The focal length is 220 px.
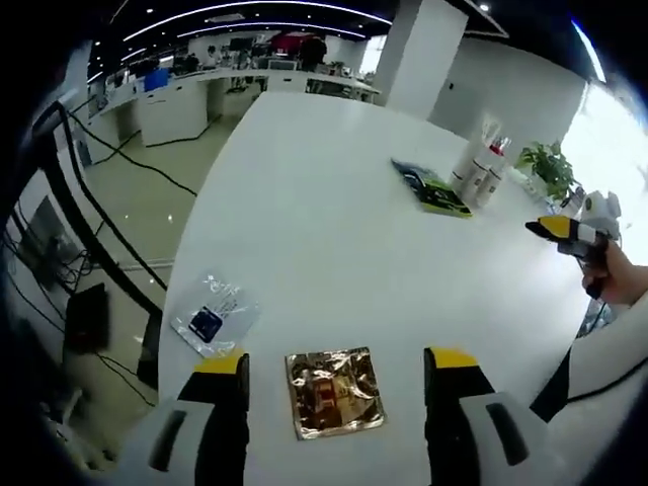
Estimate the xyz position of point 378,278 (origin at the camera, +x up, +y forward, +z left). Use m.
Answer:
(-0.021, 0.196, -0.041)

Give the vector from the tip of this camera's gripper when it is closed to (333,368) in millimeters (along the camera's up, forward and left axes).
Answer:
(-29, 14, -2)

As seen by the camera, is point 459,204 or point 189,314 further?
point 459,204

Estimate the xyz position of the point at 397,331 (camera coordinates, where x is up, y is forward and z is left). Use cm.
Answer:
(-6.2, 16.5, -5.3)

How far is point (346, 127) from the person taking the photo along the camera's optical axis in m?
0.477

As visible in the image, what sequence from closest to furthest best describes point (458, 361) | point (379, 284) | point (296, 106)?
1. point (458, 361)
2. point (379, 284)
3. point (296, 106)

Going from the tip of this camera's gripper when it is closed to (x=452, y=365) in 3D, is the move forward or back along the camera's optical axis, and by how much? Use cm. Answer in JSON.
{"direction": "back", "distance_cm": 4.8}

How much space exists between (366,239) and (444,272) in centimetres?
9.9

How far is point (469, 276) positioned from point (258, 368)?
0.245 m

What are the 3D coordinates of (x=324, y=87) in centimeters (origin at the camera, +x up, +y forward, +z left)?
(251.7, 244.8, 14.1)

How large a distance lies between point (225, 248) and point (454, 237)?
0.284 metres

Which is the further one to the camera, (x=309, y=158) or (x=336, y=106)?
(x=336, y=106)

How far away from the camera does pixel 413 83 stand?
73.26 inches

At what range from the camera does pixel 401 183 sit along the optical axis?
1.071ft

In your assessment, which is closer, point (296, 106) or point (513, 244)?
point (513, 244)

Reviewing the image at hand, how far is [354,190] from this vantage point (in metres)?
0.280

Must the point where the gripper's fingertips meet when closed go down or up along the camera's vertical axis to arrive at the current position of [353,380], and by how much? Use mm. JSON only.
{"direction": "down", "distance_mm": 38}

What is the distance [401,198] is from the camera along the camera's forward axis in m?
0.295

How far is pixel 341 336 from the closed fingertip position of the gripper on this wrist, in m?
0.033

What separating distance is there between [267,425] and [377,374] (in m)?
0.087

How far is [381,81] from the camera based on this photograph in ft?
6.846

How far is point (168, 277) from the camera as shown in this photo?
2.789ft

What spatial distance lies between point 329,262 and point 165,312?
0.155 meters

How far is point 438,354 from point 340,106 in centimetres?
82.2

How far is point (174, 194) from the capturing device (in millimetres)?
1204

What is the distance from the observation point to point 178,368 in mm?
109

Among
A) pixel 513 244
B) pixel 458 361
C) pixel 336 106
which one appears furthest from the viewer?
pixel 336 106
